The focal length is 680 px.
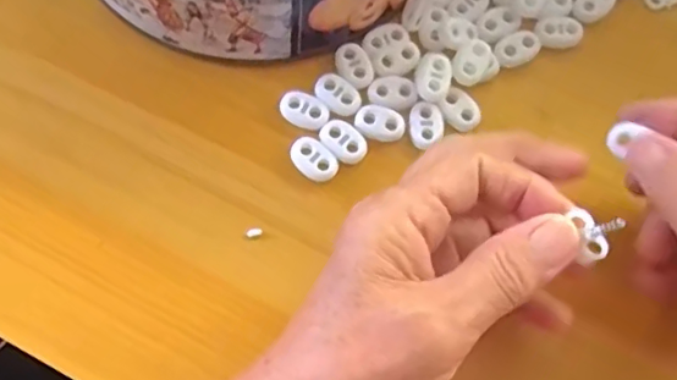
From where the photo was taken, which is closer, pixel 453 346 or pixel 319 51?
pixel 453 346

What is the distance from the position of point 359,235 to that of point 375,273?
0.052 feet

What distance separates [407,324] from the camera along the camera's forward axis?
215 millimetres

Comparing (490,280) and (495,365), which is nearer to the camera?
(490,280)

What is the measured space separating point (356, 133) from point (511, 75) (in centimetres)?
8.0

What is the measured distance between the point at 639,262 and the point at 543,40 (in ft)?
0.37

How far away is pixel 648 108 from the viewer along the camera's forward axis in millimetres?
282

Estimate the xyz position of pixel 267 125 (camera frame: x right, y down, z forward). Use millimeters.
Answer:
(-33, -30, 311)

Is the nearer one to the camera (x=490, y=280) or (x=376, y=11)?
(x=490, y=280)

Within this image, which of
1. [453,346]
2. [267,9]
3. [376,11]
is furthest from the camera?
[376,11]

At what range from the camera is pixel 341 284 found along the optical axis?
0.23 meters

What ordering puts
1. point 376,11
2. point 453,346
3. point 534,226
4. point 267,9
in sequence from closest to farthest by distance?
point 453,346
point 534,226
point 267,9
point 376,11

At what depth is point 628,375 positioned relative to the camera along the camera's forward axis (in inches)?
11.27

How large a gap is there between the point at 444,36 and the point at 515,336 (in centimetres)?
13.8

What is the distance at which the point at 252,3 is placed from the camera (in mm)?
271

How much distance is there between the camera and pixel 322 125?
1.007 ft

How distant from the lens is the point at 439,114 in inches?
12.26

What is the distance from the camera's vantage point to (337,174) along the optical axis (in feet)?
1.00

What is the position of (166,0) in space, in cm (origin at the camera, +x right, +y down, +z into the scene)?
(-7.1, -7.9, 27.8)

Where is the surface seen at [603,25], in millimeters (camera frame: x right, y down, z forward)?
(127, -80, 334)

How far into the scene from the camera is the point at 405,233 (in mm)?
233

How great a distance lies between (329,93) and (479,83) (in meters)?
0.07

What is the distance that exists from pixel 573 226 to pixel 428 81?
10.0cm
